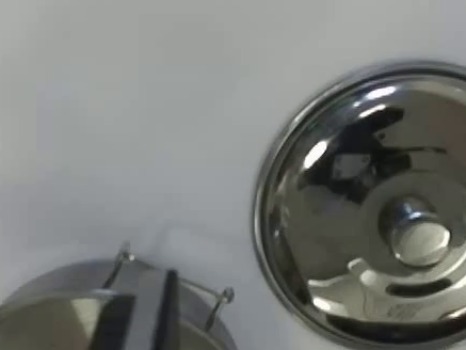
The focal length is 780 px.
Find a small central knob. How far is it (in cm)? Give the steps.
Location: (414, 229)
Edges: (389, 205), (439, 263)
Span in the image = sqrt((439 - 389)^2 + (263 - 205)^2) = 77 px
Physical span: about 2.5 cm
Distance from the camera = focal length * physical span / span in the image = 780 * 2.5 / 77 = 25.3 cm
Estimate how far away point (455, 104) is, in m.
0.236
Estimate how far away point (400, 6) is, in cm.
22.9
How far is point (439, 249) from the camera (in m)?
0.250
